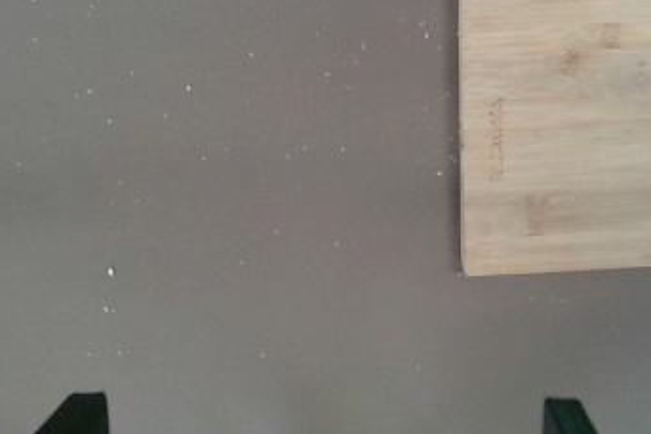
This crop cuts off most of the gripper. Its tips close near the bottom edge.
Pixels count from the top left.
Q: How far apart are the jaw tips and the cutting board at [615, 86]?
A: About 440 millimeters.
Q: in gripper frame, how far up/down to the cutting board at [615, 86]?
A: Up by 60 millimeters.
